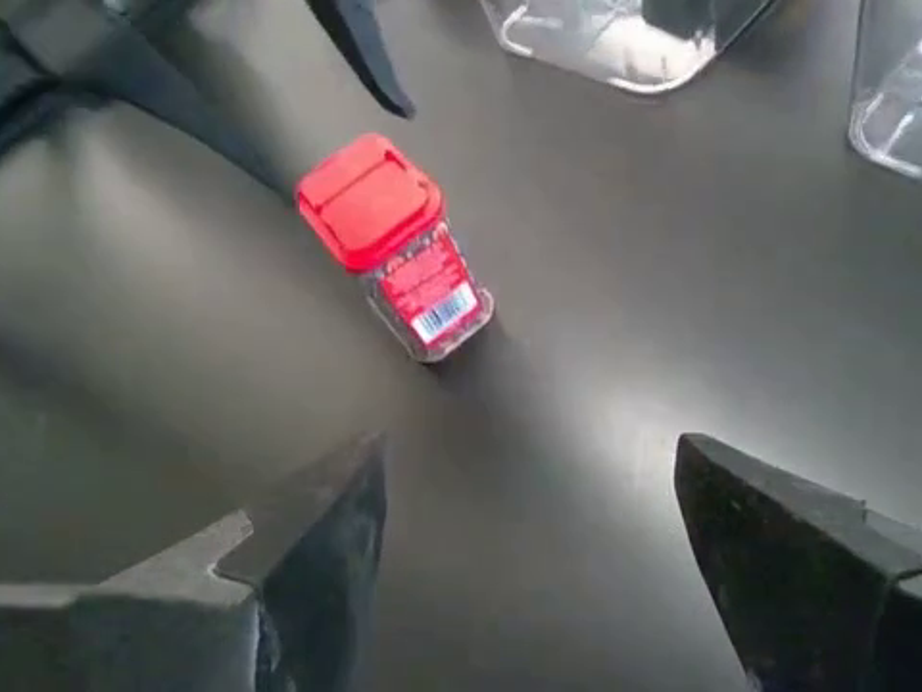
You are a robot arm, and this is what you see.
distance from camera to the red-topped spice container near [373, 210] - 24.8 centimeters
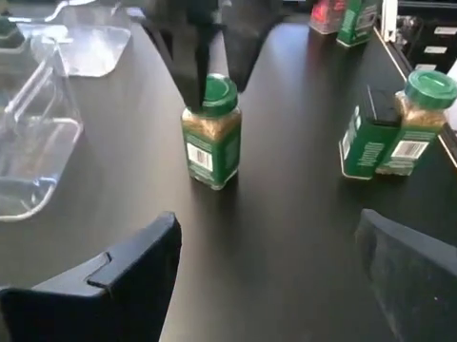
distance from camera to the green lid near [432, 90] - 26.6 centimeters
